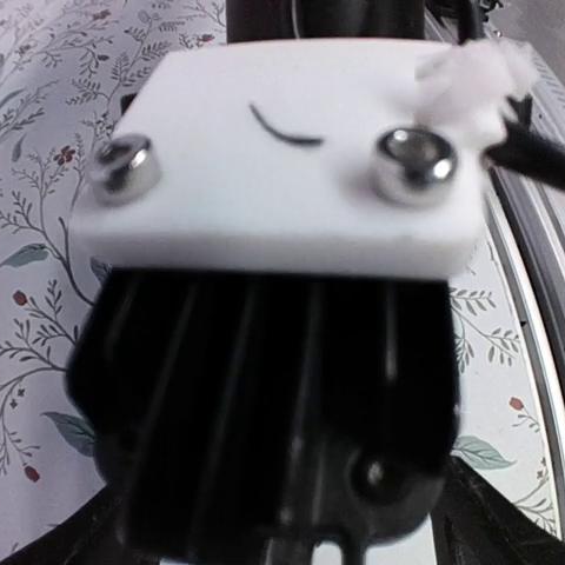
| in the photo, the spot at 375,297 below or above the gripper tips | above |
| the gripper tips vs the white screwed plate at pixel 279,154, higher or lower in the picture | lower |
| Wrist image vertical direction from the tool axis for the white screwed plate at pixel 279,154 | up |
